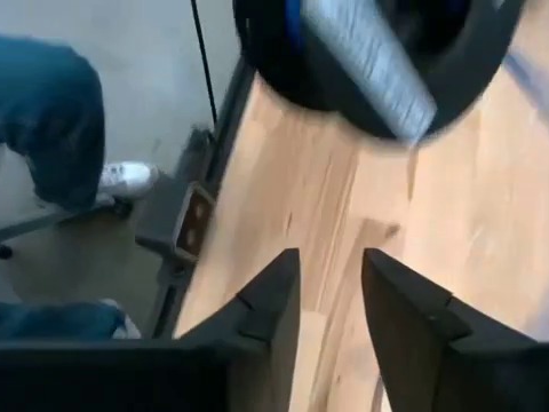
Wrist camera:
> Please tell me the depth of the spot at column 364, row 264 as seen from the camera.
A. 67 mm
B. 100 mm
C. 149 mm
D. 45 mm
B.
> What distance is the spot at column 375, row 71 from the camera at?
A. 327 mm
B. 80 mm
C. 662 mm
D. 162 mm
B.
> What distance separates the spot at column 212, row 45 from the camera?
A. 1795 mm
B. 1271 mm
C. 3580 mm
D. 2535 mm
B.
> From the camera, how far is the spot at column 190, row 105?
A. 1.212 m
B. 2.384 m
A.
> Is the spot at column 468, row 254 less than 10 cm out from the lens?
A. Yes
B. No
B.
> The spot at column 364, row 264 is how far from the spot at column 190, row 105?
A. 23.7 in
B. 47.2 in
B.
